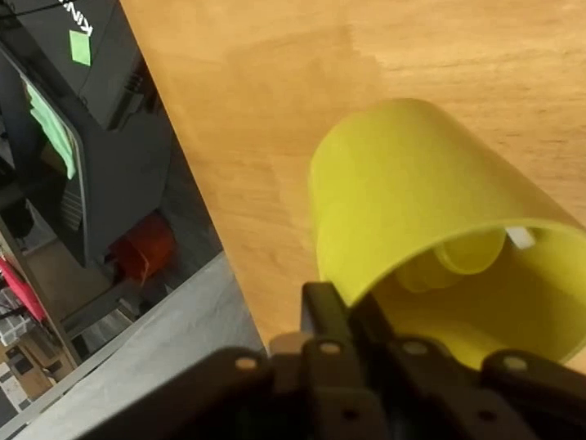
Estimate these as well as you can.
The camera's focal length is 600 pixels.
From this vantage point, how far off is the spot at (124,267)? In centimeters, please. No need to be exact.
Approximately 315 cm.

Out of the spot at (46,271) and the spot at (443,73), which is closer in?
Closer: the spot at (443,73)

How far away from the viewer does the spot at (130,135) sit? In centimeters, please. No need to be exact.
The depth is 200 cm.

